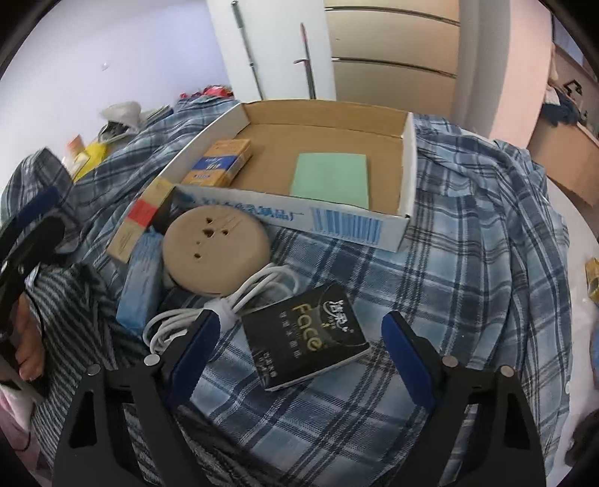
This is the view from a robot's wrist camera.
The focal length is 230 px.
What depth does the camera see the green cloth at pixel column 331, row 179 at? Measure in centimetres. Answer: Looks like 20.5 centimetres.
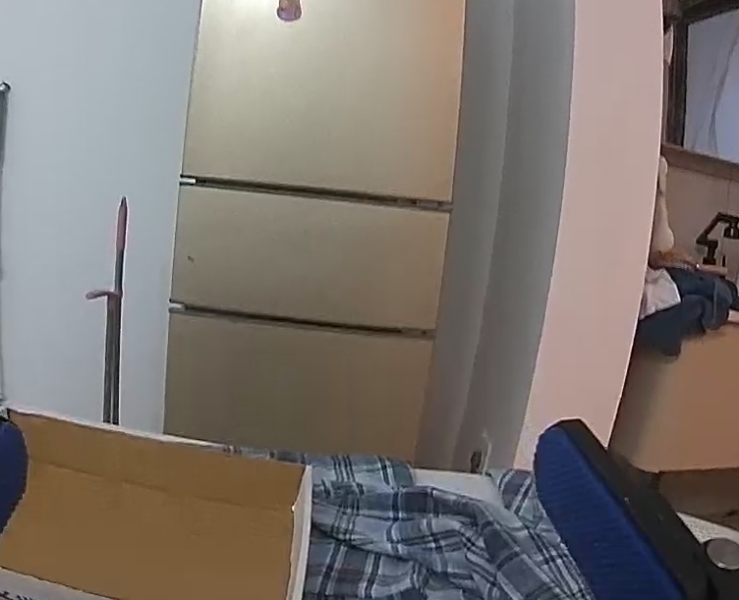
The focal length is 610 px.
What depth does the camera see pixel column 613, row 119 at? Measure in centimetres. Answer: Looks like 121.1 centimetres.
